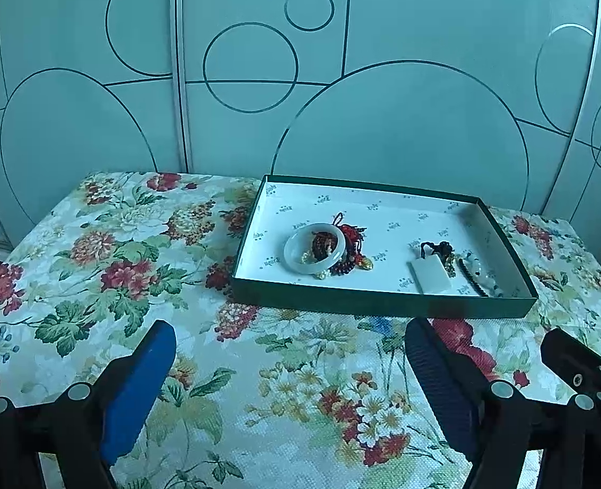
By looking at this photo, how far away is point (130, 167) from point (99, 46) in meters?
0.25

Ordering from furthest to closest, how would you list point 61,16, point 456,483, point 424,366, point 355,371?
point 61,16
point 355,371
point 456,483
point 424,366

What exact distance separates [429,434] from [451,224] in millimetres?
319

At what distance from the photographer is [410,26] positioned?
385 mm

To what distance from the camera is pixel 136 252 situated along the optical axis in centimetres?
36.2

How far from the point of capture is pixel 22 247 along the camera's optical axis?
347 millimetres

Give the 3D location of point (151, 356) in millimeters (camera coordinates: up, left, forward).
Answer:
(-36, 47, 91)

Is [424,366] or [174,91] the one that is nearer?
[424,366]

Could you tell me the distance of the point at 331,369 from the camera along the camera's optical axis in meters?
0.27

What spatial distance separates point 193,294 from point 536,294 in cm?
37.6

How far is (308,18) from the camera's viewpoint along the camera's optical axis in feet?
1.29

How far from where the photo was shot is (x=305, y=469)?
0.20 meters

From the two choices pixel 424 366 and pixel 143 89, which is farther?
pixel 143 89

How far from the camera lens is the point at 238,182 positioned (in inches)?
19.96

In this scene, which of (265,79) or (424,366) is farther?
(265,79)

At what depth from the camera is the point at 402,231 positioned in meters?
0.43

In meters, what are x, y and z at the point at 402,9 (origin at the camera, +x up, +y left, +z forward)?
(0.343, -0.153, 0.370)

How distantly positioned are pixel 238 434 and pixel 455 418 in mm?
193

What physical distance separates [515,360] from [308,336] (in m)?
0.22

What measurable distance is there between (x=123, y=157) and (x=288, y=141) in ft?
1.08

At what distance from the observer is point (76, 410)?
60mm

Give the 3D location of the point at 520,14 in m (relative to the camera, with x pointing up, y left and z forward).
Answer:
(0.365, -0.359, 0.333)

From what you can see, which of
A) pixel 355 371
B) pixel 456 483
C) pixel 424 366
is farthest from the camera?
pixel 355 371
